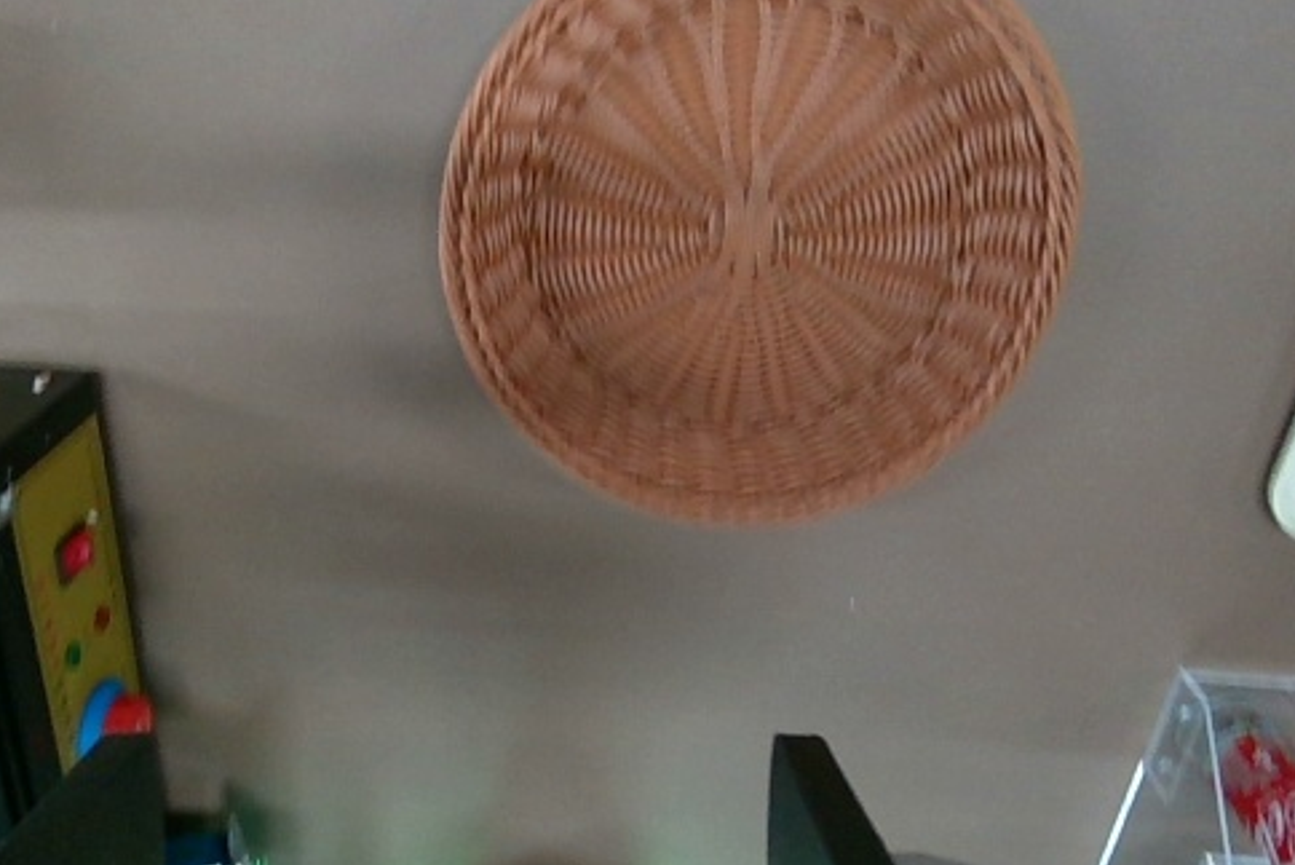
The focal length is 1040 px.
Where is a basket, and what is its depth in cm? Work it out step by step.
Location: (761, 188)
Edge pixels: (485, 71), (1033, 345)
Size in pixels = √((1033 - 485)² + (345 - 71)²) = 613 px
True size ≈ 28.6 cm
Depth = focal length · true size / size in pixels = 1040 · 28.6 / 613 = 48.5 cm
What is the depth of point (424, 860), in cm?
72.7
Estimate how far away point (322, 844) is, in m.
0.73
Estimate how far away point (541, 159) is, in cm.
51.3
